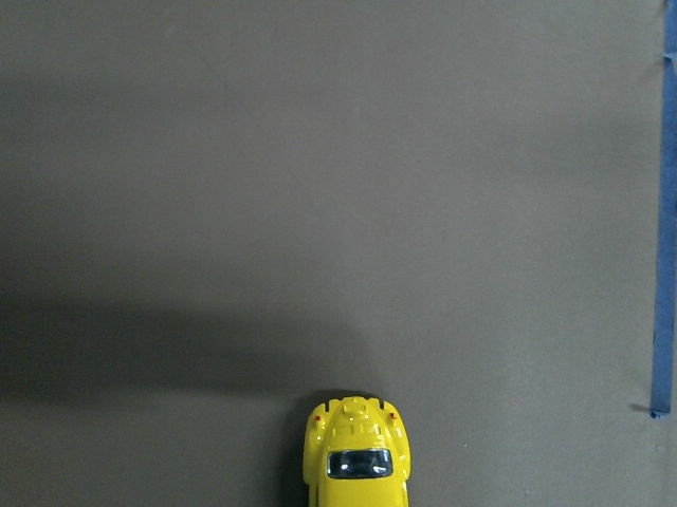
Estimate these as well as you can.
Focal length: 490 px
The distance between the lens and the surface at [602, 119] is 9.5 in.
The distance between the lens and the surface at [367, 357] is 9.0 in.
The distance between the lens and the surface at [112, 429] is 8.7 in.
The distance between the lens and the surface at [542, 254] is 9.3 in.
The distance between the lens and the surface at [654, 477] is 9.2 in.
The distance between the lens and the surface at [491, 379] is 9.1 in.
